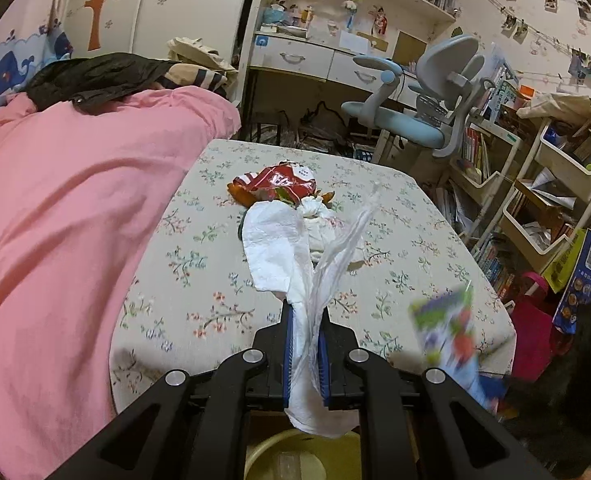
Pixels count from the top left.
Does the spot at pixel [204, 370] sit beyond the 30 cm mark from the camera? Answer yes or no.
No.
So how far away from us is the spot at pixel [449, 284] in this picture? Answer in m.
Somewhere near 0.296 m.
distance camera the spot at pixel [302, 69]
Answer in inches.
Around 41.8 in.
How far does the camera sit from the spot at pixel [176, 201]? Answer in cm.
31.3 cm.
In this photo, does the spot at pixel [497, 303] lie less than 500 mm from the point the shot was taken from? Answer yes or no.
Yes.
